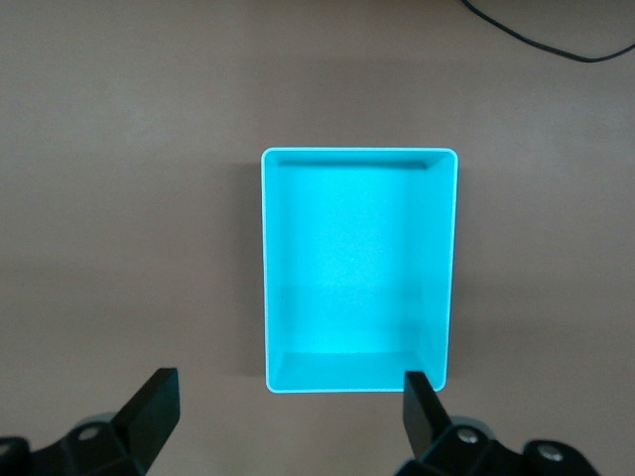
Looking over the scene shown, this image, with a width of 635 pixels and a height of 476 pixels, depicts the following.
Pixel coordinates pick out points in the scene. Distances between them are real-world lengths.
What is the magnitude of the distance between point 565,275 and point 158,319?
25.02 inches

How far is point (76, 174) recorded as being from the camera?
56.2 cm

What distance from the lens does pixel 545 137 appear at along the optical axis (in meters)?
0.56

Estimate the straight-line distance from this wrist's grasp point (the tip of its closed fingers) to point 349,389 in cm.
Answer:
37.0

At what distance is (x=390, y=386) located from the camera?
51.2 cm

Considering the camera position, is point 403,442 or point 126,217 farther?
point 403,442

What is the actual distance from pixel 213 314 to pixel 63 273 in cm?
23.8

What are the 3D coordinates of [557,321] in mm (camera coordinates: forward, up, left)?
(601, -130, -374)

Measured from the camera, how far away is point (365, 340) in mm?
598

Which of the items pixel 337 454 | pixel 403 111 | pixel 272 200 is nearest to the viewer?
pixel 272 200

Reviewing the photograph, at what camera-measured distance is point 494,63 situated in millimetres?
546

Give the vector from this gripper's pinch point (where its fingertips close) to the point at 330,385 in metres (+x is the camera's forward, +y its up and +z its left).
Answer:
(0.349, -0.136, -0.025)

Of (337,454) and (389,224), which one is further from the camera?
(337,454)

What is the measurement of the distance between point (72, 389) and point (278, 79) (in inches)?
22.86

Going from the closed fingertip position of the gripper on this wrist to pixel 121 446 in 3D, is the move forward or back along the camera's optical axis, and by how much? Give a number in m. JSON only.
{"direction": "back", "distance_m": 0.056}

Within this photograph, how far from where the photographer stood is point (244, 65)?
0.54 meters

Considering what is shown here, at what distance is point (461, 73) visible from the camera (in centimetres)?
54.7

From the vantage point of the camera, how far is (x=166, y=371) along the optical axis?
14.4 centimetres

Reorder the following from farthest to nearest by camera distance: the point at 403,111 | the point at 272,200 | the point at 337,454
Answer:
the point at 337,454
the point at 403,111
the point at 272,200

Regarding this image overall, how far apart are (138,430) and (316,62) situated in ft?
1.74

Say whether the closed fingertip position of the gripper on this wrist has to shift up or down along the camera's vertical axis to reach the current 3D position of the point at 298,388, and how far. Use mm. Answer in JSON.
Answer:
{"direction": "down", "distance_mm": 136}

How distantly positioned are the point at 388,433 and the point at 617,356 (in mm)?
388

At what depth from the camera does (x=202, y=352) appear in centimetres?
60.3

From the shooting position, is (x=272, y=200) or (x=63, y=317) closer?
(x=272, y=200)

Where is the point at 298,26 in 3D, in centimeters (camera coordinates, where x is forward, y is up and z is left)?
(53.6, 30.0, 3.1)

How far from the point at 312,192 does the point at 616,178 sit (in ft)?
1.50

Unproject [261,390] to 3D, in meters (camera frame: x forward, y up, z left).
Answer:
(0.613, -0.242, 0.094)
